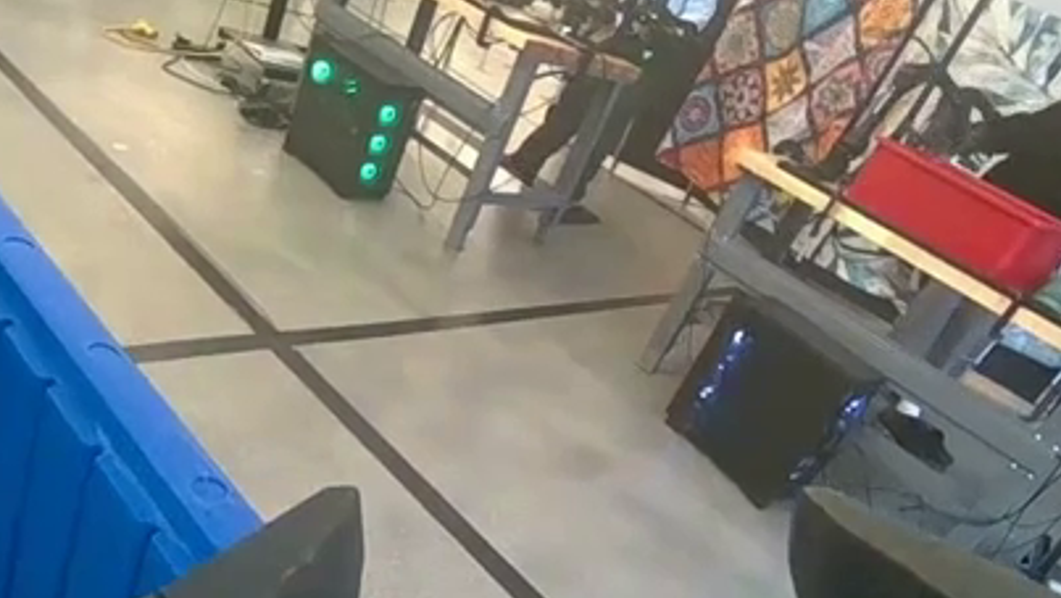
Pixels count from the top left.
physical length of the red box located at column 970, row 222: 0.60 metres
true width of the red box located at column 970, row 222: 0.22 metres
